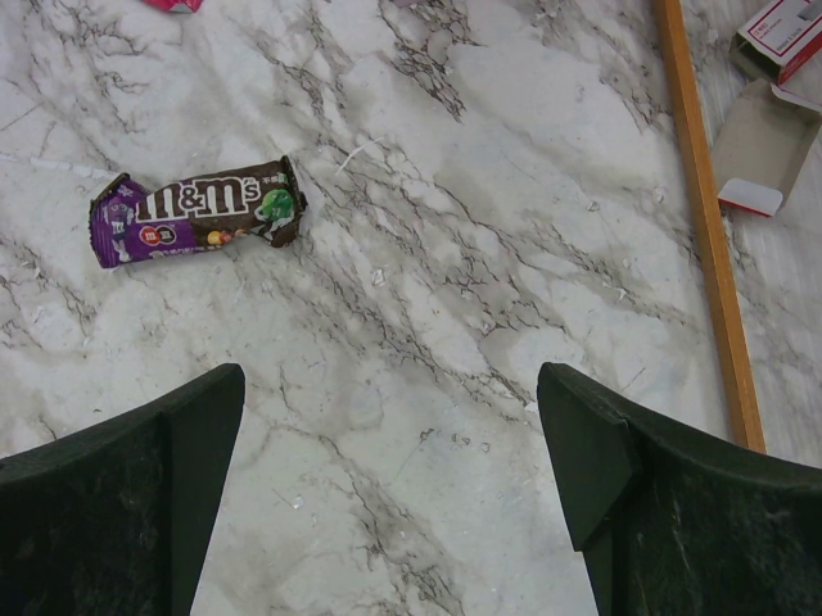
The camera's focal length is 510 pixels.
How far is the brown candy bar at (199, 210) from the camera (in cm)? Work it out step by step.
True size ≈ 12.5 cm
Endpoints: (88, 224), (305, 197)
Size in pixels = √((305 - 88)² + (224 - 197)²) = 219 px
Depth = focal length × true size / size in pixels = 510 × 12.5 / 219 = 29.1 cm
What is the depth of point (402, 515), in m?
0.293
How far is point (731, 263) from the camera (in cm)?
31.9
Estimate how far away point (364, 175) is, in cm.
32.3
